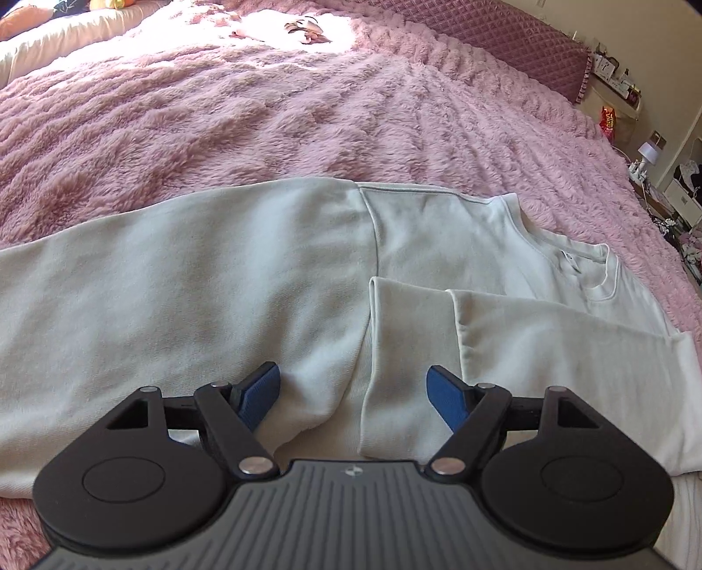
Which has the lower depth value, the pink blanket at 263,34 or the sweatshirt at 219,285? the sweatshirt
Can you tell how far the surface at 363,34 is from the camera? 102.2 cm
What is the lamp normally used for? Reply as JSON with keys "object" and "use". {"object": "lamp", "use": "lighting a room"}
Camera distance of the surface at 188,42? 62.6 cm
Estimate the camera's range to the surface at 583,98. 126.3 cm
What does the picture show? A gripper is over a pale grey long-sleeved top laid out on a fluffy pink bed cover, with a cluttered bedside area in the background.
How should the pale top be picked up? Pinch a fold or edge of the fabric gently and lift slowly so it doesn't snag or bunch up.
